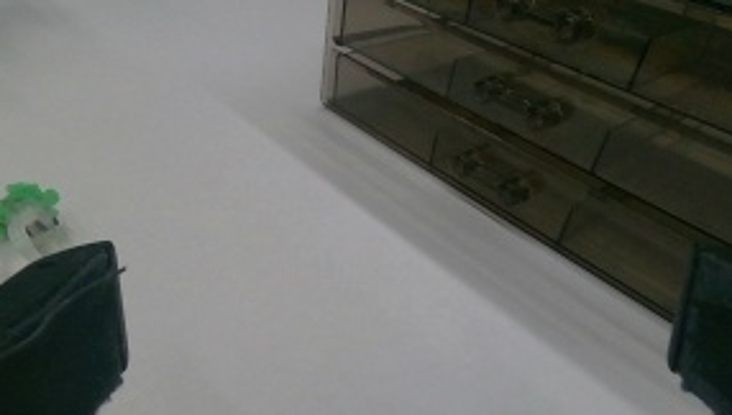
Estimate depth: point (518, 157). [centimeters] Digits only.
22.9
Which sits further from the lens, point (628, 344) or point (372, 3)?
point (372, 3)
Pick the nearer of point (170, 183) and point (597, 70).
point (597, 70)
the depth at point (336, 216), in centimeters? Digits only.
23.4
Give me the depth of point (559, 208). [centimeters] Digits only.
22.2
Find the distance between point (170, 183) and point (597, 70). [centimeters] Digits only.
17.5
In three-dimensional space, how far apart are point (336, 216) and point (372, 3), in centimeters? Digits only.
10.5
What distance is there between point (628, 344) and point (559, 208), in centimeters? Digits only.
5.7
